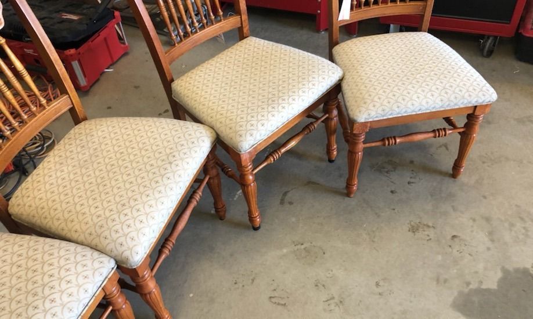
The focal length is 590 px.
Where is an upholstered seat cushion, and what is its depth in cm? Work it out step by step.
Position in the image: (113, 183)
Endpoints: (21, 221), (214, 138)
Size in pixels = sqrt((214 - 21)**2 + (221 - 138)**2) = 210 px
Actual size ~ 59.8 cm
Depth = focal length * actual size / size in pixels = 590 * 59.8 / 210 = 168.0 cm
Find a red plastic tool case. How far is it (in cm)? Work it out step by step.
Position in the image: (82, 55)
Endpoints: (22, 62), (128, 47)
Size in pixels = sqrt((128 - 22)**2 + (62 - 47)**2) = 107 px
Actual size ~ 49.9 cm
Depth = focal length * actual size / size in pixels = 590 * 49.9 / 107 = 275.1 cm
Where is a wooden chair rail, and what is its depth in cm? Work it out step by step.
Position in the image: (415, 137)
Endpoints: (363, 145), (465, 129)
Size in pixels = sqrt((465 - 363)**2 + (145 - 129)**2) = 103 px
Actual size ~ 35.5 cm
Depth = focal length * actual size / size in pixels = 590 * 35.5 / 103 = 203.3 cm
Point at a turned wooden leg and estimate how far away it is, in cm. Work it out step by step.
Position in the image: (215, 184)
Endpoints: (213, 147), (222, 220)
Size in pixels = sqrt((222 - 213)**2 + (220 - 147)**2) = 74 px
Actual size ~ 24.6 cm
Depth = focal length * actual size / size in pixels = 590 * 24.6 / 74 = 196.1 cm
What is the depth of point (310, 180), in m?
2.209
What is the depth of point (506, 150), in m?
2.239
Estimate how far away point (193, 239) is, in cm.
205.7
